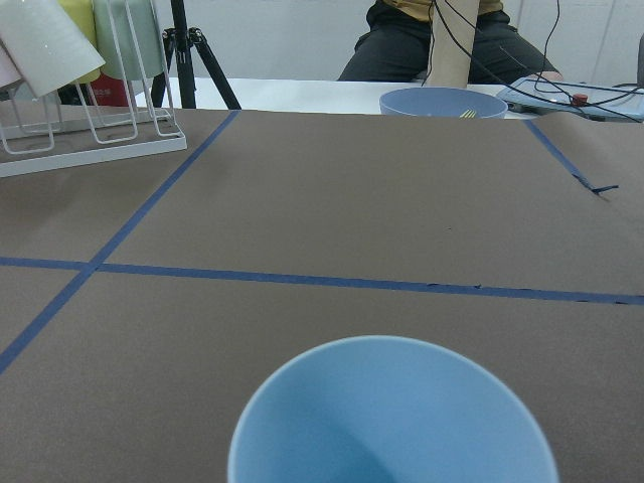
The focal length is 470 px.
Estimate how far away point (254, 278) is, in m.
0.324
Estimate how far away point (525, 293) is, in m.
0.311
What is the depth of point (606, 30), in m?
2.235
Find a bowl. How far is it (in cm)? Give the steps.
Position in the image: (415, 101)
Endpoints: (379, 100), (506, 103)
Size in the image = sqrt((506 - 379)^2 + (103 - 100)^2) = 127 px
Real size: about 19.9 cm
Depth = focal length * real size / size in the image = 470 * 19.9 / 127 = 73.6 cm
